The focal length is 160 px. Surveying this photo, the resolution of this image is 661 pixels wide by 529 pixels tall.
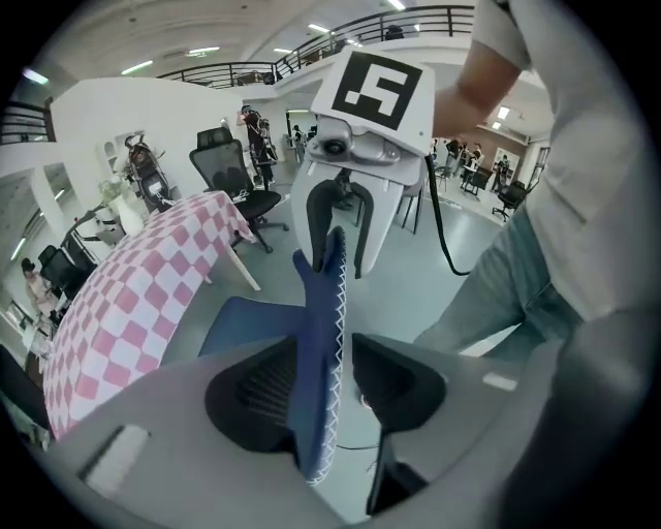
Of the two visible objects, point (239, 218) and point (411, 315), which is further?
point (411, 315)

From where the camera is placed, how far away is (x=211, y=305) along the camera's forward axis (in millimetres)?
1068

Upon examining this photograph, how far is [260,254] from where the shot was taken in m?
1.44

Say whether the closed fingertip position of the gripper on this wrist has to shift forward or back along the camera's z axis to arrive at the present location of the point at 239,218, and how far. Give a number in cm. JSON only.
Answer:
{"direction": "forward", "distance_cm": 64.7}

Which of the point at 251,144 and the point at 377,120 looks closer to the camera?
the point at 377,120

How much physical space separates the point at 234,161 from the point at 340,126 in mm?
1707

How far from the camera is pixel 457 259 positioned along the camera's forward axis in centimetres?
128.6

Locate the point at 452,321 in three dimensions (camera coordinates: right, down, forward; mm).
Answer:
(409, 195, 399)

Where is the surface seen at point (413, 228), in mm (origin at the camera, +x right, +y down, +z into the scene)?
(1015, -375, 1633)

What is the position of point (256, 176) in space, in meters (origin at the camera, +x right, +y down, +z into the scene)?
(-1.504, -1.865, 2.995)

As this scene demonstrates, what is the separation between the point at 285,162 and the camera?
4.85m

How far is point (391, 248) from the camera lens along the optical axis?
143.2 cm

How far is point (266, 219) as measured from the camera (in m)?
1.87

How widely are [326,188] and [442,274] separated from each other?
4.843ft

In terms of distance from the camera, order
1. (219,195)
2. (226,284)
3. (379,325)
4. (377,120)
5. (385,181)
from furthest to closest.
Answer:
1. (226,284)
2. (379,325)
3. (219,195)
4. (385,181)
5. (377,120)

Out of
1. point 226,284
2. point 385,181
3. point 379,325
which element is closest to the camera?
point 385,181

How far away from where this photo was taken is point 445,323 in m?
0.43

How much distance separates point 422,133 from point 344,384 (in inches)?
36.79

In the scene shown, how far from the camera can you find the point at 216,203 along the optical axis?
603 millimetres

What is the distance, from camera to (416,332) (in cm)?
87.9

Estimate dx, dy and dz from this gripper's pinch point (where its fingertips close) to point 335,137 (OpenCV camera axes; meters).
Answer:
(-0.001, -0.144, -0.013)

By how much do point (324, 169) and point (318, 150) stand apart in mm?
19

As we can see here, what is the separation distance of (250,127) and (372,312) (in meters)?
3.43

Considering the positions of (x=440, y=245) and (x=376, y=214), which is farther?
(x=440, y=245)

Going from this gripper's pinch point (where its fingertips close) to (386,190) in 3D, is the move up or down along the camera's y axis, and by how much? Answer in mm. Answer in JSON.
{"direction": "up", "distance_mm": 116}

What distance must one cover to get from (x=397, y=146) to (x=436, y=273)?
143.5 cm

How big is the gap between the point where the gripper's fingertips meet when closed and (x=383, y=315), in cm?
100.2
